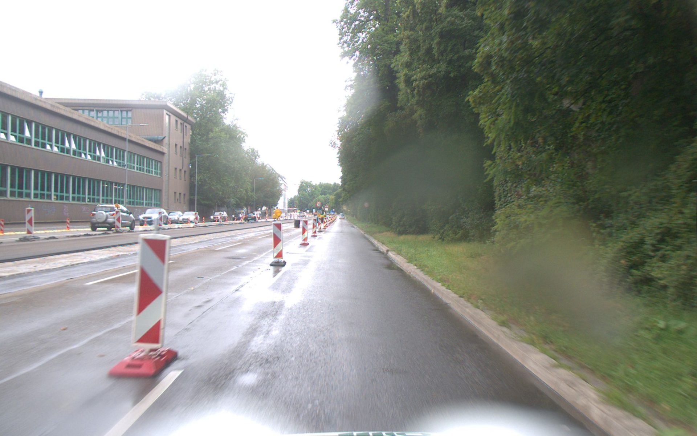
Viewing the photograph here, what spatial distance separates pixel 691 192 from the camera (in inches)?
398

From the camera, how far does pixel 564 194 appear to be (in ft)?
44.4

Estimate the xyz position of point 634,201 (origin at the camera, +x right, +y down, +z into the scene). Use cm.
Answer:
(557, -24, 1165)

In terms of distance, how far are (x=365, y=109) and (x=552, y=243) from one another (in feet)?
113

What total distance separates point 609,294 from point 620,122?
4.62m

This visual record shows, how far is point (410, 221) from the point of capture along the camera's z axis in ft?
126

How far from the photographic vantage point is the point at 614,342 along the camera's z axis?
5.87 meters

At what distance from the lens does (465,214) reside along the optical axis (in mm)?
26929

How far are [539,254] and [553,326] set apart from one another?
6.29 meters

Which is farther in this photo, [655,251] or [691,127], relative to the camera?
[691,127]

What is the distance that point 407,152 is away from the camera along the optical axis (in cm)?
4340

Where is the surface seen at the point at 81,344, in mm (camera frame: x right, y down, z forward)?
(-3065, 1395, 6590)

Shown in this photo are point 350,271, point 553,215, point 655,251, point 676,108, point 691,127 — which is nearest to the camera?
point 655,251

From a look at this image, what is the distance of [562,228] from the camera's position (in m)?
12.0

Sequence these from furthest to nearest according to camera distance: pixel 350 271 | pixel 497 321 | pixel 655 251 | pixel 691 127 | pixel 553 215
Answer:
pixel 350 271, pixel 553 215, pixel 691 127, pixel 655 251, pixel 497 321

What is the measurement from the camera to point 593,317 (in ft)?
26.5

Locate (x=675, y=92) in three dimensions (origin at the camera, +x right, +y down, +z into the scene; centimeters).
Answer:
(611, -221, 1115)

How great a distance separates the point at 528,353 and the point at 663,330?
4.94 feet

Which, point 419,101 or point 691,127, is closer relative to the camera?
point 691,127

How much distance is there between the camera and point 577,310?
28.2ft

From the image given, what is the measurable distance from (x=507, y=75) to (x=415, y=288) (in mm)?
4605

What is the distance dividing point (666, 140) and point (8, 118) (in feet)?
161

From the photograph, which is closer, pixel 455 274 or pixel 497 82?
pixel 497 82
